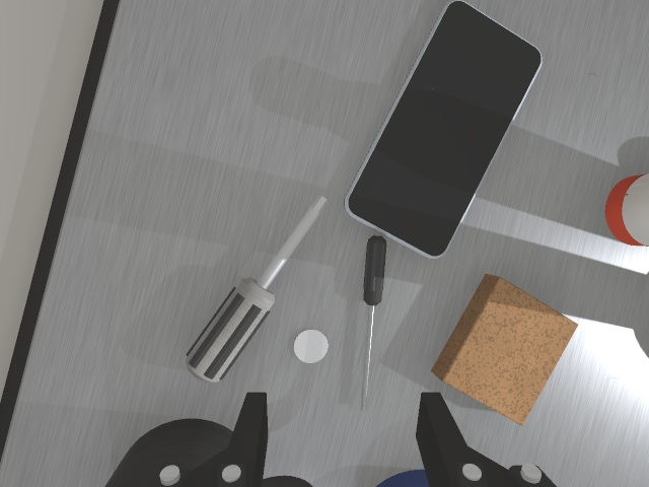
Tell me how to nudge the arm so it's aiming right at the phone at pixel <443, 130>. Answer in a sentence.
I'd say 0.076m to the right and 0.068m up.
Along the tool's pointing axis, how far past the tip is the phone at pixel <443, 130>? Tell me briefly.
Looks like 0.177m.
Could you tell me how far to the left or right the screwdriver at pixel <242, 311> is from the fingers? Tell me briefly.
0.052m to the left, more or less.
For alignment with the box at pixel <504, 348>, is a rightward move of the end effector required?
yes
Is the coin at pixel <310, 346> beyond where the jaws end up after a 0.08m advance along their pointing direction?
yes
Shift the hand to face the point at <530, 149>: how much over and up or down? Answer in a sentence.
Slide 0.141m to the right and 0.053m up.
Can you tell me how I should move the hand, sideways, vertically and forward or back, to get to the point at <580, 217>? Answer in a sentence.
Travel 0.180m to the right, 0.007m up and 0.176m forward.
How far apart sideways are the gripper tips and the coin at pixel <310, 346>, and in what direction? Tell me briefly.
Approximately 0.013m to the left.
